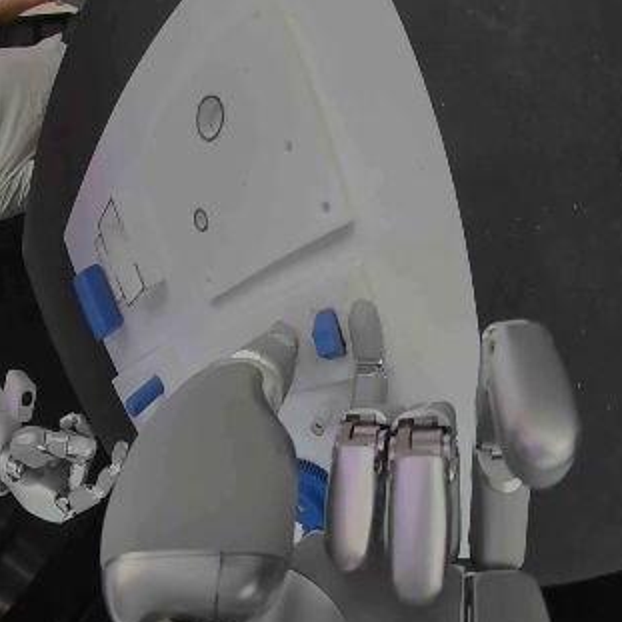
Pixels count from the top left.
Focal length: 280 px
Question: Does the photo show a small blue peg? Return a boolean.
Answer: True

